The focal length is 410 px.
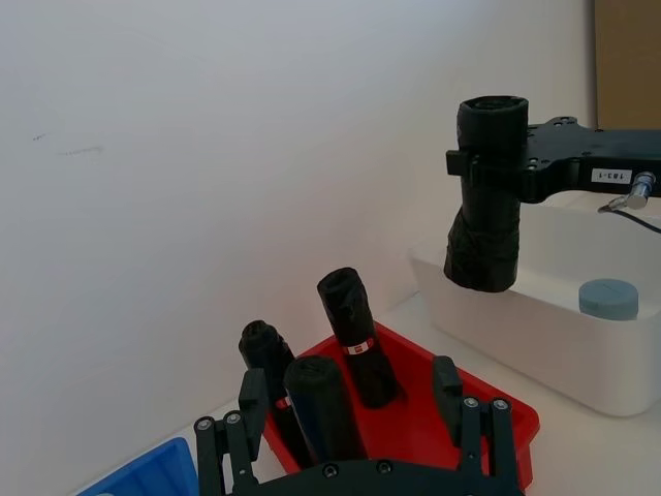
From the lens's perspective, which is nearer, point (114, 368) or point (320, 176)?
point (114, 368)

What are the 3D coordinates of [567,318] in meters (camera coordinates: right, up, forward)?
(0.200, -0.065, 0.343)

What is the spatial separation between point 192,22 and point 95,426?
1.532ft

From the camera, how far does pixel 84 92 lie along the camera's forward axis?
0.408 metres

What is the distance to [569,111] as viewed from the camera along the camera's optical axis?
2.542ft

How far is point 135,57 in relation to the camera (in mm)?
425

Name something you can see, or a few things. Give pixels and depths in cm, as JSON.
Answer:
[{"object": "white box", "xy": [537, 331], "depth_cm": 38.0}, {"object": "black roll", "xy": [322, 408], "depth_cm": 27.4}]

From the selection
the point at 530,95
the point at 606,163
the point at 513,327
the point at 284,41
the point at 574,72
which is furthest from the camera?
the point at 574,72

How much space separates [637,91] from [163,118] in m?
0.779

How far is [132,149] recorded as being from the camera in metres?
0.436

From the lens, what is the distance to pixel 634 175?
242 millimetres

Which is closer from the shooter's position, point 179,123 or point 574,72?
point 179,123

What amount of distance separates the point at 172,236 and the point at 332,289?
0.205 meters

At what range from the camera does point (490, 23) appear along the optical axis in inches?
25.43

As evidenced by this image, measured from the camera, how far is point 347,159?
56.3 cm

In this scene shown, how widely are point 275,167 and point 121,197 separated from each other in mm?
180

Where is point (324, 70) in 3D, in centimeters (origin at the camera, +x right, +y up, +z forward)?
(-1.0, 22.2, 52.6)

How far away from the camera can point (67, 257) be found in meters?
0.422
